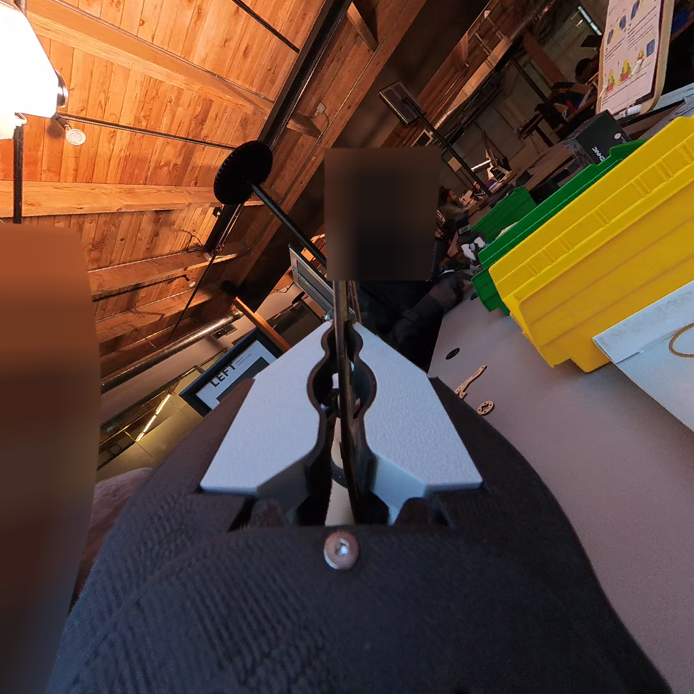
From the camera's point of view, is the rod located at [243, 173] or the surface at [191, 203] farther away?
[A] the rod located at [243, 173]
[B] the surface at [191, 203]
B
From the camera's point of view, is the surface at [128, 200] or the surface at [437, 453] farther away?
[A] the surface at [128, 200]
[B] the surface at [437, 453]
A
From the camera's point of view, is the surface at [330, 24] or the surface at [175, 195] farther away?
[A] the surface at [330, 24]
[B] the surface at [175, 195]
B
